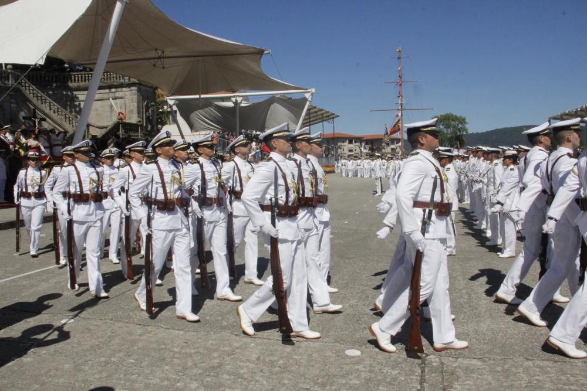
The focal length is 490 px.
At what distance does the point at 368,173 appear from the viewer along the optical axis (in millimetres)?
47031

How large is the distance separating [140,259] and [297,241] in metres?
5.30

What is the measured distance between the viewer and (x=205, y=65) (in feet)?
55.6

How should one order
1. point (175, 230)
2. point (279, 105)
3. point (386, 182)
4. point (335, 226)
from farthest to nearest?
point (386, 182), point (279, 105), point (335, 226), point (175, 230)

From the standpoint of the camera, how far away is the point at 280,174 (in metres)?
5.00

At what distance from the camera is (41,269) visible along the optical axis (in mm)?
8531

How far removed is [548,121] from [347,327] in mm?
3939

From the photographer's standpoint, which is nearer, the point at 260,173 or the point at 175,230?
the point at 260,173

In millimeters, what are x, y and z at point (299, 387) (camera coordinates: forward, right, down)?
(3857, 44, 1524)

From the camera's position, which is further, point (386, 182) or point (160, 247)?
point (386, 182)

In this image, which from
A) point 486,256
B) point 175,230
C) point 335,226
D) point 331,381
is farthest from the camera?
point 335,226

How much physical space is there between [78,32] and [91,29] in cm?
37

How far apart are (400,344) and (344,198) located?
56.7 ft

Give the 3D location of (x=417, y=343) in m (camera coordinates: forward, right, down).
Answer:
(4.34, 1.10, 1.32)

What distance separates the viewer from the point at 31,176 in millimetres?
10125

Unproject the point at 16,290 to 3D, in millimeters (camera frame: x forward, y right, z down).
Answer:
(7074, -4025, 1380)

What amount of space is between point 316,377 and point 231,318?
186cm

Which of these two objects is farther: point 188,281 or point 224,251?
point 224,251

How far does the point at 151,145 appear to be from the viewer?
6.43 m

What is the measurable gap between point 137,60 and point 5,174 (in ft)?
23.2

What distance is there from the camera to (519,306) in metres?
5.32

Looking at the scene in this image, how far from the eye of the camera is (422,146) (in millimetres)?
4586

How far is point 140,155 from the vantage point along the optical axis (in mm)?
9062
